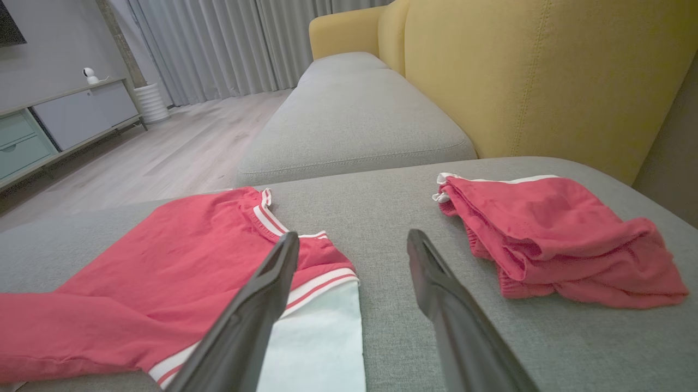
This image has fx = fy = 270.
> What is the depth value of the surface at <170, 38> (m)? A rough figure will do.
About 3.12 m
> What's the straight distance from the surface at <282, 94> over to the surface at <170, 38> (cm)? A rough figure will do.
About 153 cm
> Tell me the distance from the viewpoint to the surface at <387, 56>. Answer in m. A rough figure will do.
About 1.75 m
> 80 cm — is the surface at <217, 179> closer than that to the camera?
No
